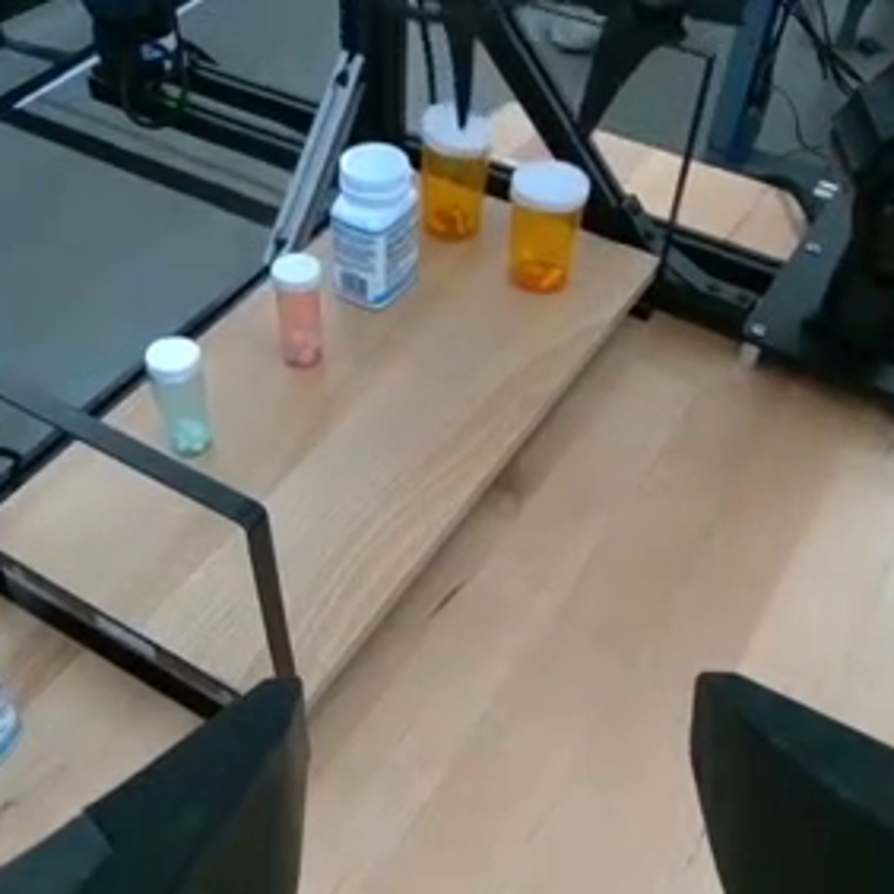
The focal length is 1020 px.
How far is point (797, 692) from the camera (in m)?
0.508
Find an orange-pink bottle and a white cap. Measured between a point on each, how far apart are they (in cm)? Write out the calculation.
Orange-pink bottle: at (296, 271), depth: about 54.9 cm
White cap: at (550, 185), depth: about 59.6 cm
Offset in the image plane: about 15.6 cm
Depth offset = 59.6 - 54.9 = 4.7 cm
Total distance = sqrt(offset in the image plane^2 + depth offset^2) = sqrt(15.6^2 + 4.7^2) = 16.3 cm
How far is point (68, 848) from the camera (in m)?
0.068
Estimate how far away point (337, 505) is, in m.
0.521
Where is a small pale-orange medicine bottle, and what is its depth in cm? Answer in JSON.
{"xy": [458, 144], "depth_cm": 62.0}
